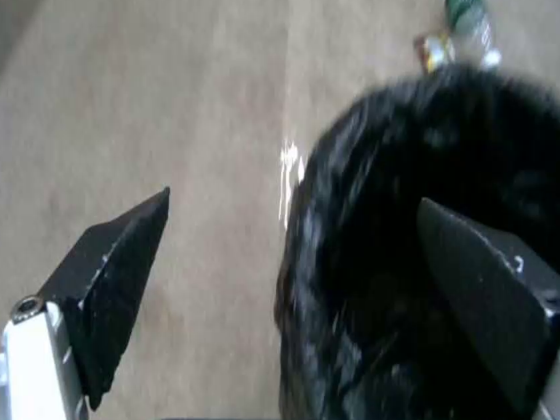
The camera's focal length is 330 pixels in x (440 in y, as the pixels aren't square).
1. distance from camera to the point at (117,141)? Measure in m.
Close to 0.478 m.
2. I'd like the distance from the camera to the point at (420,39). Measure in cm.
Roughly 66.7 cm.
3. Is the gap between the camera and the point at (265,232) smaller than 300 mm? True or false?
False
